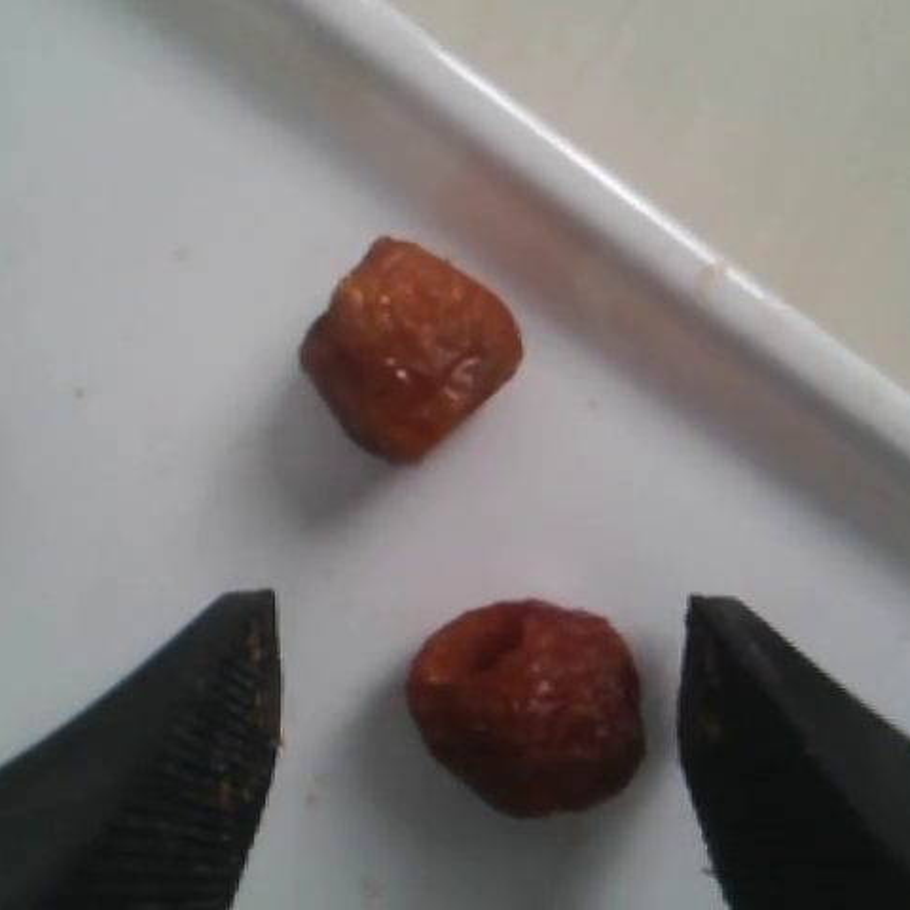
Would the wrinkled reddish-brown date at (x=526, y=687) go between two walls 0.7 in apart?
No

